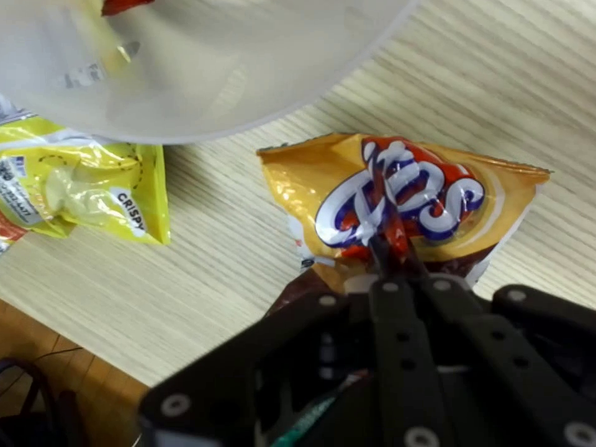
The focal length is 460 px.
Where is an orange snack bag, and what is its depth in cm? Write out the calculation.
Position in the image: (361, 187)
Edge pixels: (289, 215), (531, 201)
Apparent size = √((531 − 289)² + (215 − 201)²) = 242 px
Actual size ≈ 8.1 cm
Distance from the camera = focal length × actual size / apparent size = 460 × 8.1 / 242 = 15.4 cm
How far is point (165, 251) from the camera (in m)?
0.257
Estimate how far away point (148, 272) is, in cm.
26.3
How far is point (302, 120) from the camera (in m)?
0.217
